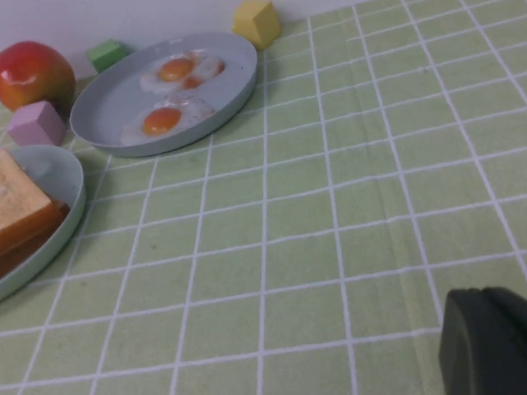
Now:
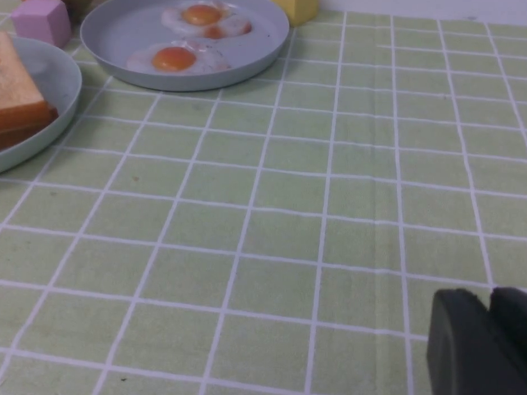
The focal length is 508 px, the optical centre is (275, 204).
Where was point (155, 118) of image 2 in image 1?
[158, 182]
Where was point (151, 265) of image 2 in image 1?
[185, 327]
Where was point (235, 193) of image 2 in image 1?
[246, 232]
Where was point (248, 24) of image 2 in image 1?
[220, 63]
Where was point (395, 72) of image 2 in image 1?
[370, 60]
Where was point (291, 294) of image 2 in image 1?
[321, 317]
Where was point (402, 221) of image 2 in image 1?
[413, 211]
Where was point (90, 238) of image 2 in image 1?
[125, 316]
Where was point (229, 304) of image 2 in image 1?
[265, 346]
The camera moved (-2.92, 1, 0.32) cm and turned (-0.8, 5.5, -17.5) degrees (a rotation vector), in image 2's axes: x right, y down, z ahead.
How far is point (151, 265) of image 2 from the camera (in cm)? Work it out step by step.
In image 1: (185, 327)
Lens distortion: small
Without the rotation = (185, 327) rotated by (0.8, -5.5, 17.5) degrees = (102, 282)
Parallax in x = 102 - 151 = -49 px
Pixels from centre = 102 - 275 = -173 px
Depth = (focal length · move right - pixels from centre · move ahead) / parallax = (508 · (-2.92) - (-173) · 0.32) / (-49) = (-1483.36 - (-55.36)) / (-49) = -1428 / (-49) = 29.1 cm
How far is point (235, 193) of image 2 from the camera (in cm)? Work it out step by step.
In image 1: (246, 232)
Lens distortion: small
Without the rotation = (246, 232) rotated by (0.8, -5.5, 17.5) degrees = (191, 208)
Parallax in x = 191 - 235 = -44 px
Pixels from centre = 191 - 275 = -84 px
Depth = (focal length · move right - pixels from centre · move ahead) / parallax = (508 · (-2.92) - (-84) · 0.32) / (-44) = (-1483.36 - (-26.88)) / (-44) = -1456.48 / (-44) = 33.1 cm
